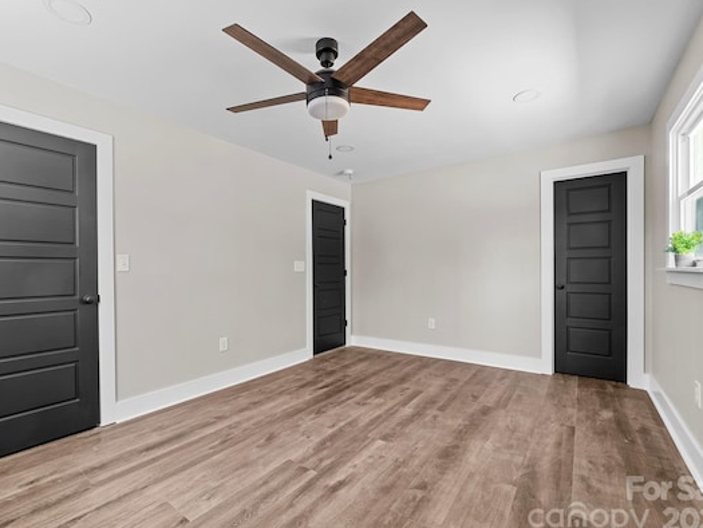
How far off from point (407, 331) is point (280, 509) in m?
3.46

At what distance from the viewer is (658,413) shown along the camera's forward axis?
2869 millimetres

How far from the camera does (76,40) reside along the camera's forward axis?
1.99 m

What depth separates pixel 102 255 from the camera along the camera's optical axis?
263cm

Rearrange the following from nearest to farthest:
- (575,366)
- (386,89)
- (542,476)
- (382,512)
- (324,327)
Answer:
(382,512)
(542,476)
(386,89)
(575,366)
(324,327)

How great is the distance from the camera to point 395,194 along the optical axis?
5.08 m

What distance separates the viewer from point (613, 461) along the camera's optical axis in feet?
7.12

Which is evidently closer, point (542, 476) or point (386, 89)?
point (542, 476)

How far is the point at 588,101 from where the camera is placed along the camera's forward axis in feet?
9.57

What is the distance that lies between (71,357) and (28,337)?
0.30 m

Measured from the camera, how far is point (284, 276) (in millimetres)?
4265

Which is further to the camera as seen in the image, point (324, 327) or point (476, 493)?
point (324, 327)

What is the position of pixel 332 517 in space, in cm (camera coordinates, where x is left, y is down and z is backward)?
(9, 121, -165)

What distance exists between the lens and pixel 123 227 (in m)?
2.76

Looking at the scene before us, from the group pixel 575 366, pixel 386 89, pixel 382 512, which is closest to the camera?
pixel 382 512

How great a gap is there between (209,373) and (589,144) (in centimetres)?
448

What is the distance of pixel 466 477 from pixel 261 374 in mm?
2514

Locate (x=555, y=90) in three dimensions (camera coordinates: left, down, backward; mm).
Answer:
(-1509, -1290, -2717)

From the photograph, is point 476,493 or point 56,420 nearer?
point 476,493

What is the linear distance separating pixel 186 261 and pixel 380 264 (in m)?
2.81

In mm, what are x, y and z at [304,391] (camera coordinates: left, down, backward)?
(460, 1238, -3361)

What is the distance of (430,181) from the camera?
4.78 meters

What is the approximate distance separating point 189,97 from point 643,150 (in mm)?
4084
